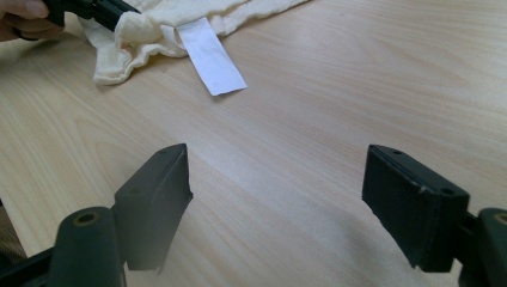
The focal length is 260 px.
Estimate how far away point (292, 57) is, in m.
0.200
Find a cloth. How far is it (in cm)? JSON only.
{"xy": [140, 38], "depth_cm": 23.3}
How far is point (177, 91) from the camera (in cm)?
20.5
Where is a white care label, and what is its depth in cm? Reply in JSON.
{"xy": [217, 71], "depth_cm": 20.7}
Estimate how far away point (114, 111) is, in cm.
20.7
